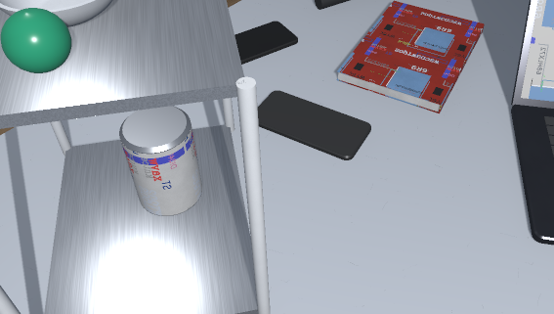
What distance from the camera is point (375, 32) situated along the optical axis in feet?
2.80

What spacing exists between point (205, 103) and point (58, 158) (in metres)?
0.21

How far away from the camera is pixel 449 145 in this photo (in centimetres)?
69.8

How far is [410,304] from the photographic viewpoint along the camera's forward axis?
0.54 metres

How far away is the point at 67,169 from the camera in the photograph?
66.9cm

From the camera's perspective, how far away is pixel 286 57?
841 mm

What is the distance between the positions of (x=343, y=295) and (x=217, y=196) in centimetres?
18.7

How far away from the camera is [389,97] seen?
0.77m

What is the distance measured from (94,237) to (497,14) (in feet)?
2.46

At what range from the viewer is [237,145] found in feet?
2.32

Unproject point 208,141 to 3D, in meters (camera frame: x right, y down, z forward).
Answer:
(-0.089, -0.021, 0.698)

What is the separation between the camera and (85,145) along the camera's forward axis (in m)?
0.70

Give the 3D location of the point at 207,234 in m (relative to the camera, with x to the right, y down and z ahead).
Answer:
(-0.076, 0.085, 0.597)

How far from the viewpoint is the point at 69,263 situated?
0.57m

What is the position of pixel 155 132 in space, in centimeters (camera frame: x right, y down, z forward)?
(-12.4, -2.5, 55.2)
